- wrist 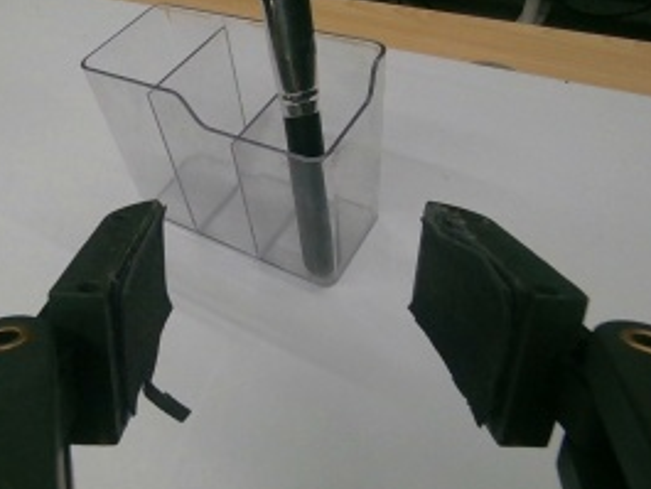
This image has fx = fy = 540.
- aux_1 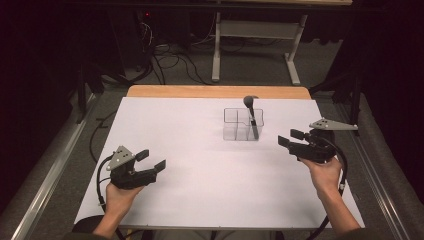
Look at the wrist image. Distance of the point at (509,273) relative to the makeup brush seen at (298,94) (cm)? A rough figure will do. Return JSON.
{"estimate_cm": 17}
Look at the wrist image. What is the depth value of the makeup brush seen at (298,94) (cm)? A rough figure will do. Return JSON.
{"estimate_cm": 23}
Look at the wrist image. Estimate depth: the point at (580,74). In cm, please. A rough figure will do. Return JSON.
{"estimate_cm": 40}
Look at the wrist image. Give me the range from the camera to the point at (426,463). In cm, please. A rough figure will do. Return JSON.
{"estimate_cm": 22}
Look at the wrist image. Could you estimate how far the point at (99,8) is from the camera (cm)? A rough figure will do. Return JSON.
{"estimate_cm": 48}
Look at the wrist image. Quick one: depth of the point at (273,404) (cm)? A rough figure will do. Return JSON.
{"estimate_cm": 23}
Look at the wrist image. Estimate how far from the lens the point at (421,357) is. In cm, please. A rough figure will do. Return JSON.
{"estimate_cm": 25}
